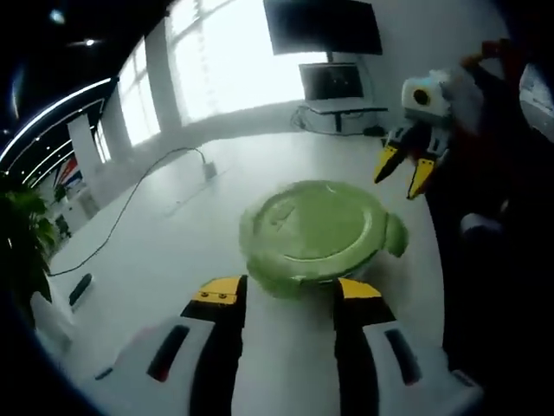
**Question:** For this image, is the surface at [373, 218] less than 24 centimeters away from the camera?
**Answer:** yes

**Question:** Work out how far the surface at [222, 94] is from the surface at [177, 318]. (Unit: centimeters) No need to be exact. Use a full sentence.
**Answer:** The segment joining the surface at [222, 94] and the surface at [177, 318] has a length of 196 centimeters.

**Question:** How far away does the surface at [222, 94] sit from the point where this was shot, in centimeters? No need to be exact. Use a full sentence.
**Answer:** Seen from the camera, the surface at [222, 94] lies at a depth of 155 centimeters.

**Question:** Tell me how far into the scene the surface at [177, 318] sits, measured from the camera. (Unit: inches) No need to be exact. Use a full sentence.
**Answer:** The distance from the camera to the surface at [177, 318] is 2 inches.

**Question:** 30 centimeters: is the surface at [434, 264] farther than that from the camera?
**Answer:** no

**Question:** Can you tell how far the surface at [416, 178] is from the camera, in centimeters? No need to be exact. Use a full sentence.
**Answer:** Seen from the camera, the surface at [416, 178] lies at a depth of 17 centimeters.

